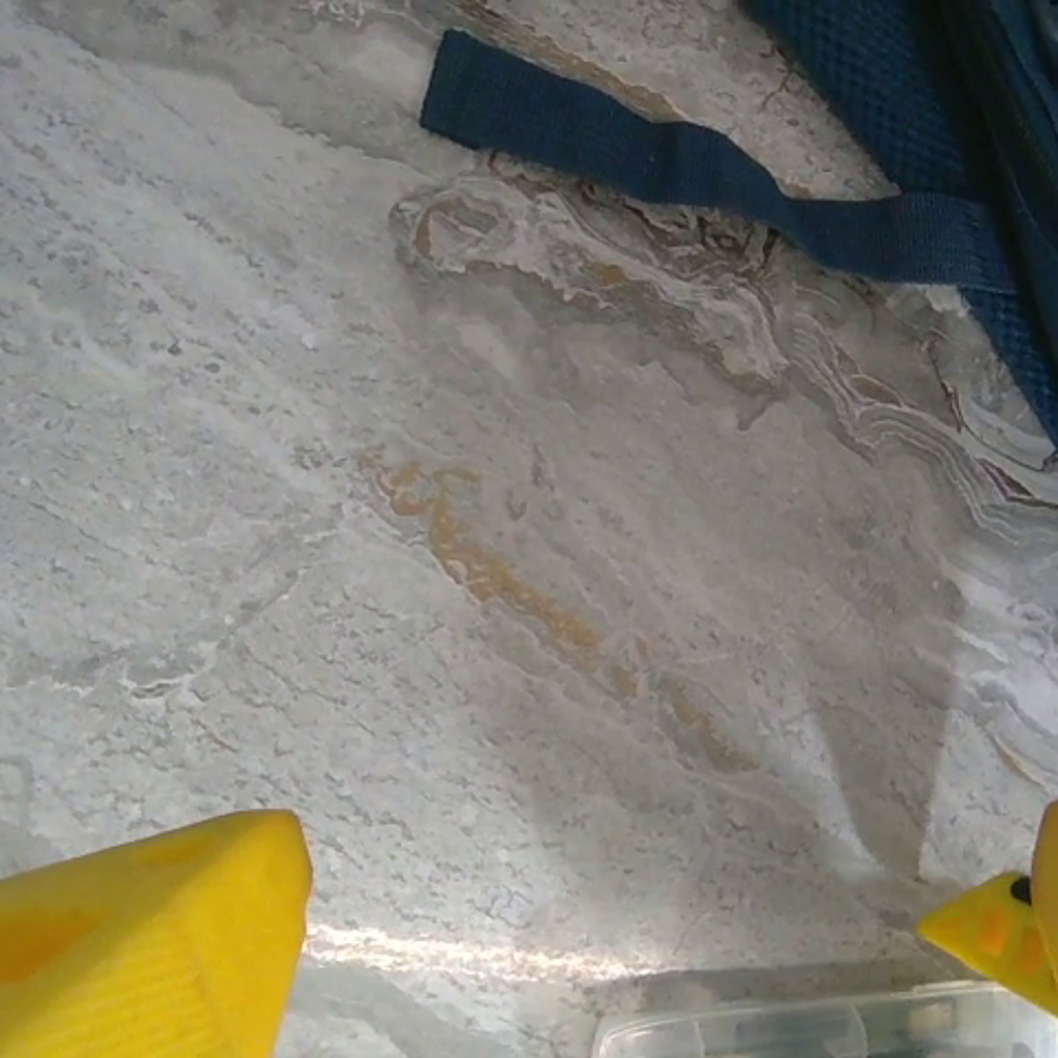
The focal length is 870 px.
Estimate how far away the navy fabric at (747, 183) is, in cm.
22.4
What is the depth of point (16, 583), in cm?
17.6
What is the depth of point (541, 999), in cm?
20.7
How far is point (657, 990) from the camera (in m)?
0.217
